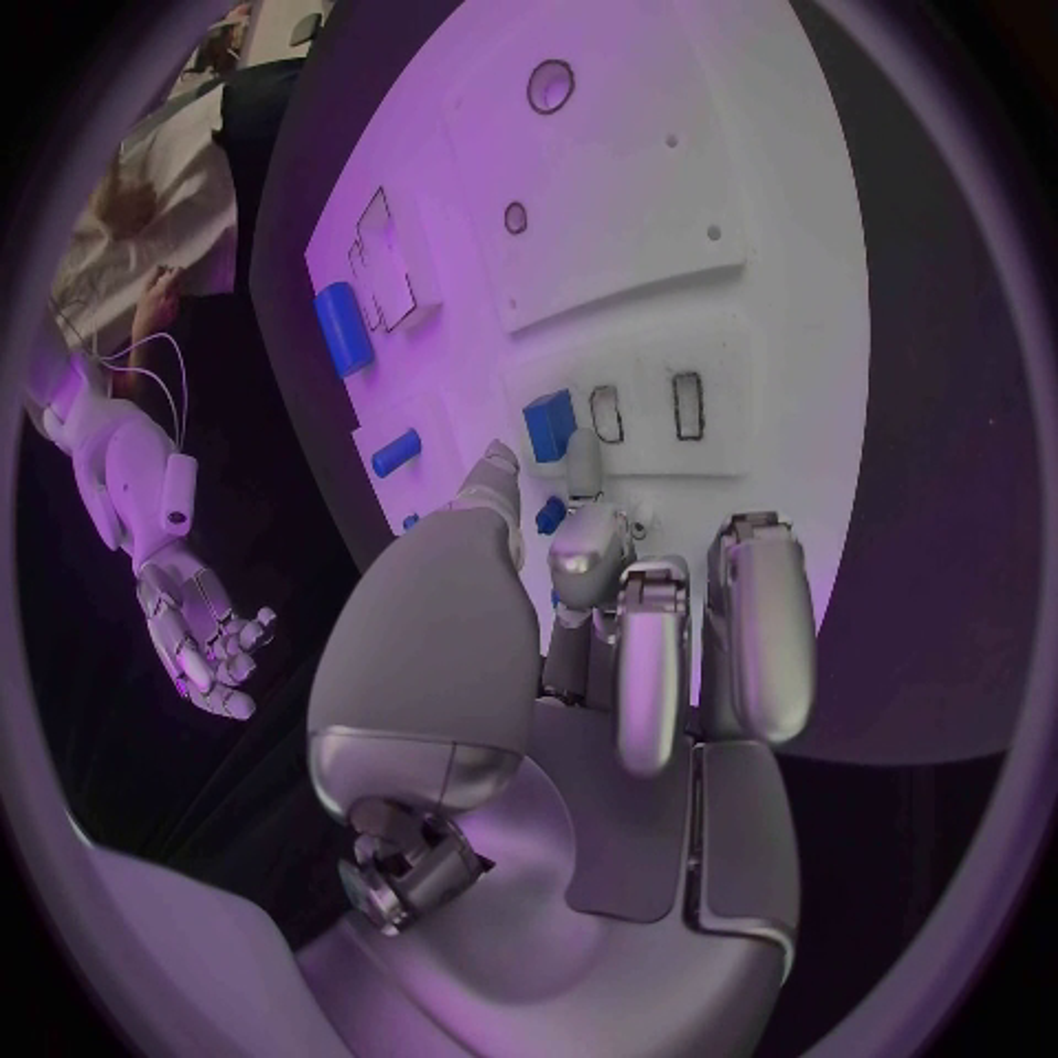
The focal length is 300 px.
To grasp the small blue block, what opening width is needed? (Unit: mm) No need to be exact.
23 mm

